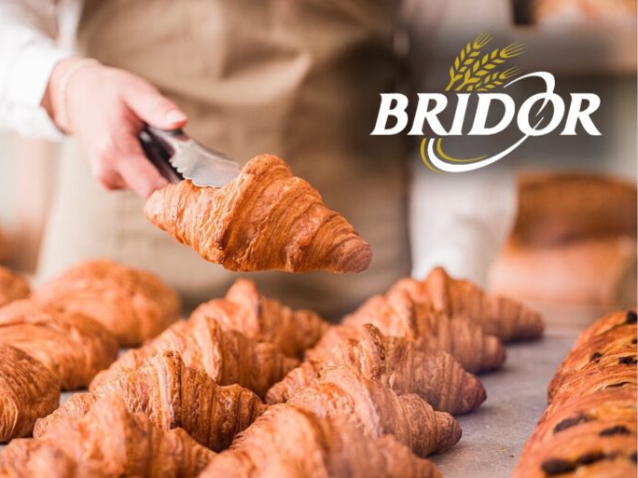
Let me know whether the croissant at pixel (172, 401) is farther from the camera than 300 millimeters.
Yes
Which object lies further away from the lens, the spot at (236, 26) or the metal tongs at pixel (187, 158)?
The spot at (236, 26) is further.
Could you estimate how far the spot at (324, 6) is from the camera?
1144 millimeters.
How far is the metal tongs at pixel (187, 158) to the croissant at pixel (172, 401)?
Close to 173 millimeters.
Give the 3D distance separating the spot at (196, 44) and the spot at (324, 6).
Straight line: 173 millimeters.
